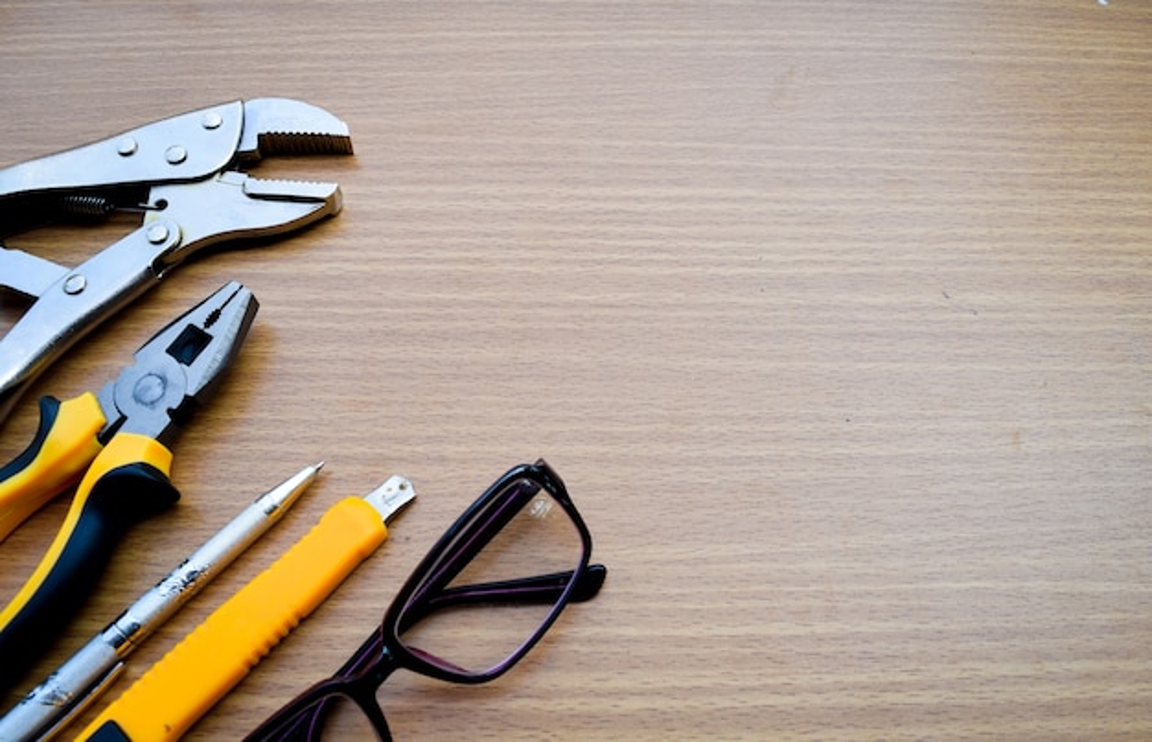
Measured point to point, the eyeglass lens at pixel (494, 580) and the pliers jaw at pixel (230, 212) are 0.128 meters apart.
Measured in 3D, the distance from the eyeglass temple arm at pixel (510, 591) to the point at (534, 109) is 0.153 meters.
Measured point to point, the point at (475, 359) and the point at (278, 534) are 0.069 meters apart.
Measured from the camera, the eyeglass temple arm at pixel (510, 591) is 0.333 meters away.
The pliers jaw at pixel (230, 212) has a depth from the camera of 0.375 meters.
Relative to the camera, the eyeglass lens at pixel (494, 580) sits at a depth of 0.338 meters.
